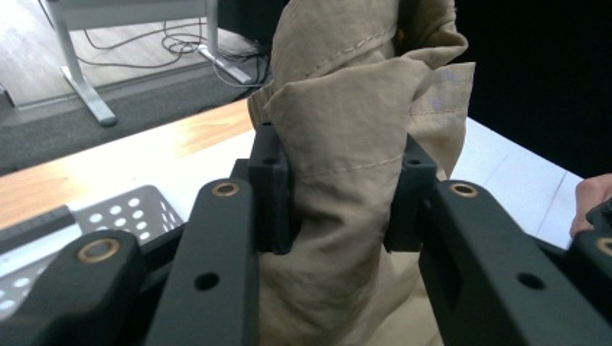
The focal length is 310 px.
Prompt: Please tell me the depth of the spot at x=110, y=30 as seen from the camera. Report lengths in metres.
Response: From where the picture was taken, the spot at x=110, y=30 is about 1.968 metres away.

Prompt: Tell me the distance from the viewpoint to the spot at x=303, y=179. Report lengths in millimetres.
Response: The spot at x=303, y=179 has a depth from the camera of 87 millimetres.

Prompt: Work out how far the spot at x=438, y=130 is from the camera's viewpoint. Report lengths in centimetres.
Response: From the lens, the spot at x=438, y=130 is about 11.5 centimetres away.

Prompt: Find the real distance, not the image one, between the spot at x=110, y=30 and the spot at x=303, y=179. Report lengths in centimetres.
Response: Straight-line distance, the spot at x=110, y=30 to the spot at x=303, y=179: 242.8 centimetres.

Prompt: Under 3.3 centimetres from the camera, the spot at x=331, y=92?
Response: no

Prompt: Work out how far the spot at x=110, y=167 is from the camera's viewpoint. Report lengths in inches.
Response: The spot at x=110, y=167 is at a depth of 15.7 inches.

